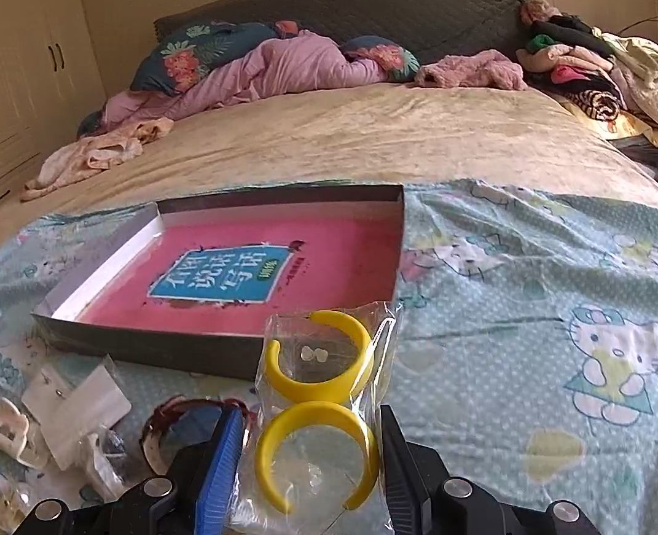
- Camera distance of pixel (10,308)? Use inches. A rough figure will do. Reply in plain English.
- From where the picture was taken, pixel (10,308) is about 14 inches away.
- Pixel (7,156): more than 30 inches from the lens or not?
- Yes
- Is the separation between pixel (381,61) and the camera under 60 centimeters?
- No
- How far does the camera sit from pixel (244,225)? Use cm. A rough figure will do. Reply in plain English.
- From the viewpoint of this photo, pixel (244,225) is 41 centimeters away.
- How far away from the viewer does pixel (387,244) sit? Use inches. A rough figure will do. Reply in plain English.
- From the viewpoint of this photo, pixel (387,244) is 13 inches away.
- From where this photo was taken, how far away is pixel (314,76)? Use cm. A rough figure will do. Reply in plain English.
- The distance from the camera to pixel (314,76) is 135 centimeters.
